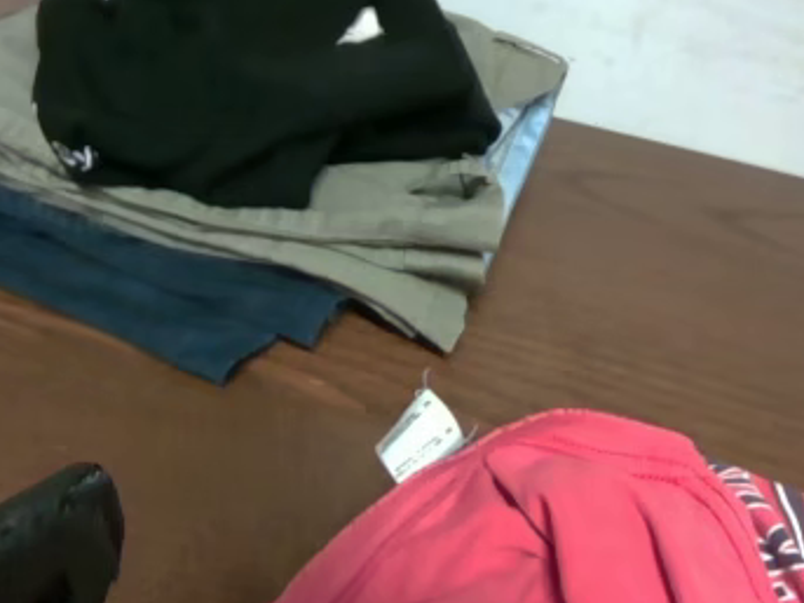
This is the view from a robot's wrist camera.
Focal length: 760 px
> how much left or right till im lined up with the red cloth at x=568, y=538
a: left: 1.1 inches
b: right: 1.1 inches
b
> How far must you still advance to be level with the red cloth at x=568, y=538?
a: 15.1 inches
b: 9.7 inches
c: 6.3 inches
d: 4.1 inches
d
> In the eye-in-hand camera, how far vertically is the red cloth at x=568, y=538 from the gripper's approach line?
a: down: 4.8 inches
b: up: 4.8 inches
a
